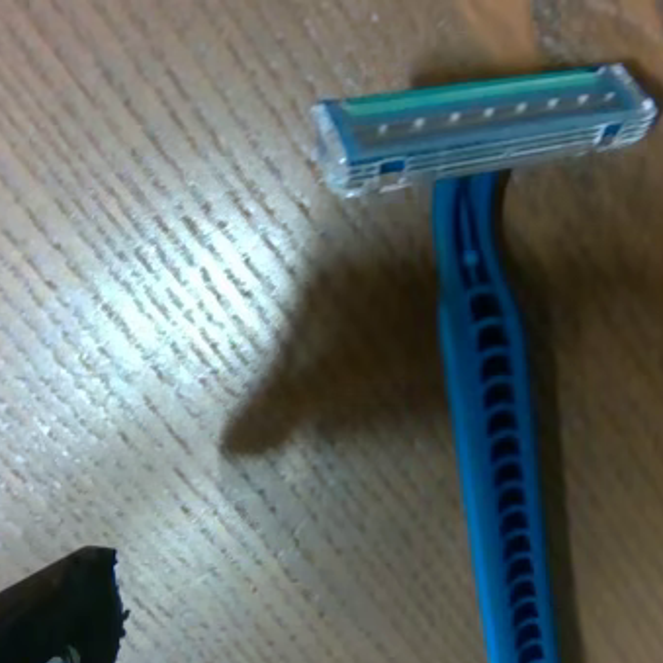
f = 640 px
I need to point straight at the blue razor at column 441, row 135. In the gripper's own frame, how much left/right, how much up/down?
Move 0.2 in to the right and 2.5 in up.

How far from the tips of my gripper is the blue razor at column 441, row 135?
That's about 2.5 in.

